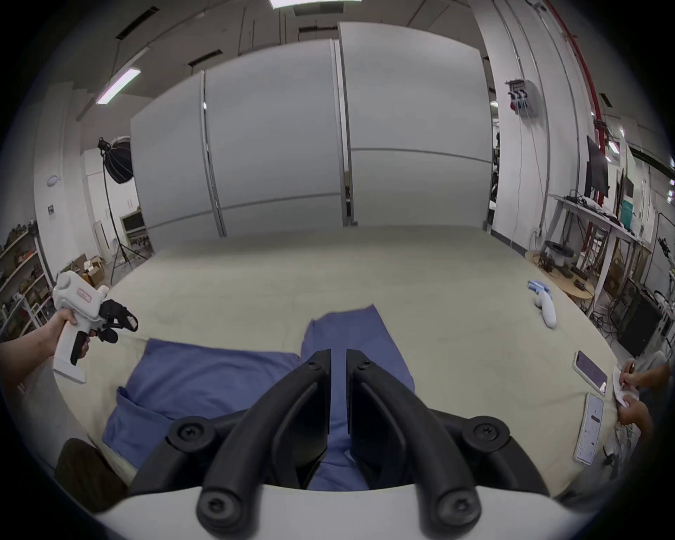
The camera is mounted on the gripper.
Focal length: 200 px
Q1. How much distance lies between the spot at (220, 381) and point (205, 261), point to point? No need to be exact.
A1. Looks like 0.65 metres.

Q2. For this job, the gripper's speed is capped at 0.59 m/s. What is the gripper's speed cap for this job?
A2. 0.59 m/s

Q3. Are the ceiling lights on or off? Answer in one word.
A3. On

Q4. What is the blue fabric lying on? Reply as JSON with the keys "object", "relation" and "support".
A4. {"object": "blue fabric", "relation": "on", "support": "cream-coloured table"}

Q5. how far apart point (246, 287) and point (441, 137)
No need to be exact.
A5. Close to 1.53 metres.

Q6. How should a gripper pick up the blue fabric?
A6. Pinch it gently near an edge or corner and lift slowly so it doesn't bunch up or snag.

